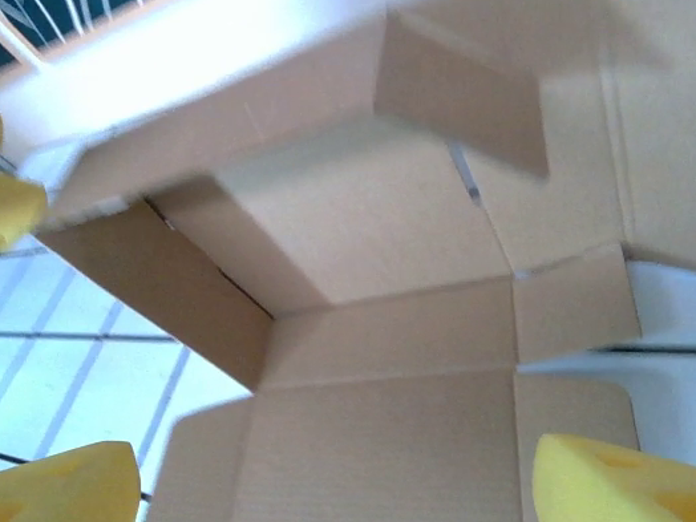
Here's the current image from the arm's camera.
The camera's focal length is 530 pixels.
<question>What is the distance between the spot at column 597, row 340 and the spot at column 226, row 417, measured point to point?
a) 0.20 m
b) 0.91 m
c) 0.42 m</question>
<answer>a</answer>
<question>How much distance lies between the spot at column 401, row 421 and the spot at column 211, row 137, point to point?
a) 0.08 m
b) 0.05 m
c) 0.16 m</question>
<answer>c</answer>
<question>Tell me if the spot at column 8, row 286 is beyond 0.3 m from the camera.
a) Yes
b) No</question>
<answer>a</answer>
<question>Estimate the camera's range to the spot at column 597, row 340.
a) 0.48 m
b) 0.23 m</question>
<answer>b</answer>
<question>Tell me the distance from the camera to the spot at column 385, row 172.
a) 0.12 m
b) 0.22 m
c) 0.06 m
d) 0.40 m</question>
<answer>b</answer>
